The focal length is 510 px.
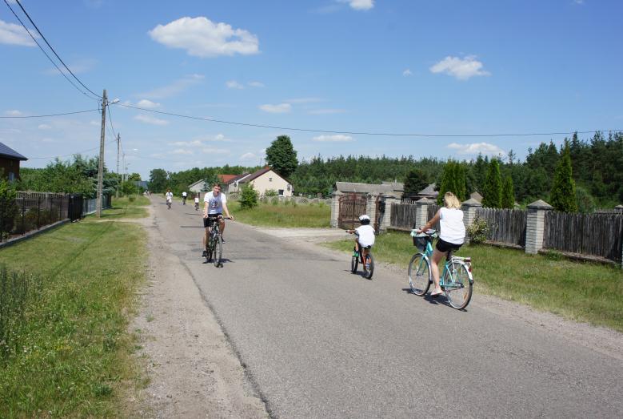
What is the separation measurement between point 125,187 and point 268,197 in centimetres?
2747

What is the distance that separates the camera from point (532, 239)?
15.8 m

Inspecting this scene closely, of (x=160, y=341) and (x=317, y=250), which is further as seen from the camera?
(x=317, y=250)

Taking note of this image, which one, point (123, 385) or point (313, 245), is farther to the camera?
point (313, 245)

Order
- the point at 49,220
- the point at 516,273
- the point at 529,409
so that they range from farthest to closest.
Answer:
the point at 49,220 → the point at 516,273 → the point at 529,409

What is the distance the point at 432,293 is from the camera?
8.71 meters

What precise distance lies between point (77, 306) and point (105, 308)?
450 mm

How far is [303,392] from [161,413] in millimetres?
1182

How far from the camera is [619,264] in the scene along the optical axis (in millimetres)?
12938

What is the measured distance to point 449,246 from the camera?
823 cm

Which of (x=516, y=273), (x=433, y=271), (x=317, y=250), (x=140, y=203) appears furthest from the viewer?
(x=140, y=203)

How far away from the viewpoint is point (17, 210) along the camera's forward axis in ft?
55.7

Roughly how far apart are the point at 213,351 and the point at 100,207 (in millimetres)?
30809

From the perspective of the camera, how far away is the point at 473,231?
18.1 metres

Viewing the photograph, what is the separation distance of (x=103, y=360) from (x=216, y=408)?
1.46m

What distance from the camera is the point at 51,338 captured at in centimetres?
566

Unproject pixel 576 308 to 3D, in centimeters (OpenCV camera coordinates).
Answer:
(458, 170, 888)

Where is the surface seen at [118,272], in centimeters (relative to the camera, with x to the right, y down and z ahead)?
(-397, 130, 1058)

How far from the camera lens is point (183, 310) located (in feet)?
24.6

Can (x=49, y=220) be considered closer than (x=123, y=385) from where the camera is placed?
No

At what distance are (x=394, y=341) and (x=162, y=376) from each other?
2.67m

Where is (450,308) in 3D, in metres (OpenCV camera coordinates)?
(2.22, 1.57, 8.19)

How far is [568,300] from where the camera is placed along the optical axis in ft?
31.7
